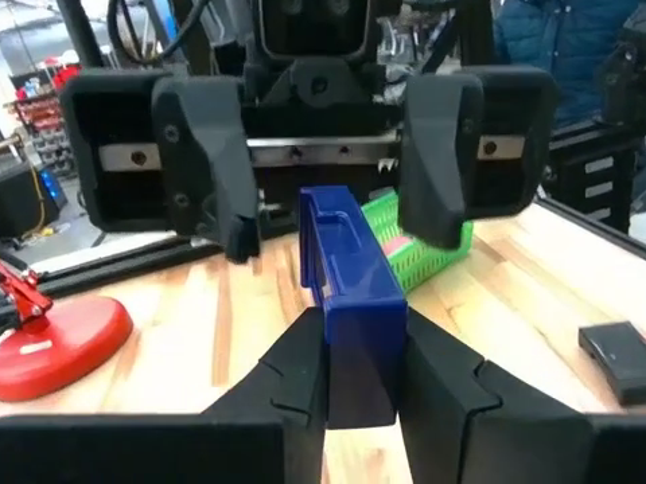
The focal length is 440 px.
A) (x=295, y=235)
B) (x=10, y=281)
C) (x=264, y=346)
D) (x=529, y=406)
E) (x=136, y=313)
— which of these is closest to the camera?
(x=529, y=406)

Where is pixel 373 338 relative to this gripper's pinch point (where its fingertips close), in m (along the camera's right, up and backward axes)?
(0.000, 0.002, 0.029)

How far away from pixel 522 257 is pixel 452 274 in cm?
7.3

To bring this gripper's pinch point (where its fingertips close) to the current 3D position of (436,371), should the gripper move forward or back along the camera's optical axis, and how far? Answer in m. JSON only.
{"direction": "back", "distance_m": 0.039}

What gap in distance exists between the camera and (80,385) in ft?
1.364

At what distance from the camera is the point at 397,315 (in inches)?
3.16

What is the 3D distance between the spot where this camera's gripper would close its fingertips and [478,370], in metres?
0.041

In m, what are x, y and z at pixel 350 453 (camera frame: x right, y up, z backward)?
(0.018, -0.138, -0.281)

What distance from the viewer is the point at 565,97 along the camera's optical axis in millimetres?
1153

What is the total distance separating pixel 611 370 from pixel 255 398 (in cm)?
29.2

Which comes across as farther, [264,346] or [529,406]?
[264,346]

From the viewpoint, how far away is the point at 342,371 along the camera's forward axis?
8.2 cm

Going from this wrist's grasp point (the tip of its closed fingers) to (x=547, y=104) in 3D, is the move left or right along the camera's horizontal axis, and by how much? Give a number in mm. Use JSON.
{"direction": "right", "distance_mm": 75}

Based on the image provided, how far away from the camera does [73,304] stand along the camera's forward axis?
0.517 meters

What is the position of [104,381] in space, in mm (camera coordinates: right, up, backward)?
(-209, -133, -412)

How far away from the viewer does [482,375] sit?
0.069 metres

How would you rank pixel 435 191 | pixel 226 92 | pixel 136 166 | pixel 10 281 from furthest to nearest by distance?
pixel 10 281 → pixel 136 166 → pixel 226 92 → pixel 435 191

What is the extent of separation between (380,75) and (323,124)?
34 mm

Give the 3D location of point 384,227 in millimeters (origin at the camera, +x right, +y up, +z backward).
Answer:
(68, 16, -489)

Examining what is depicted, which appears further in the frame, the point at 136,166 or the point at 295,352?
the point at 136,166

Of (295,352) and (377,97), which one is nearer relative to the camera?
(295,352)

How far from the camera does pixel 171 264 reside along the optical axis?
0.616 metres

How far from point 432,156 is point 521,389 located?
72mm

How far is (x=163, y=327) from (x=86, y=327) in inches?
3.11

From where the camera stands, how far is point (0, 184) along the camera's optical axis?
11.881 feet

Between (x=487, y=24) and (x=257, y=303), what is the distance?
18.07 inches

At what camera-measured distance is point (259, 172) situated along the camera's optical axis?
175 millimetres
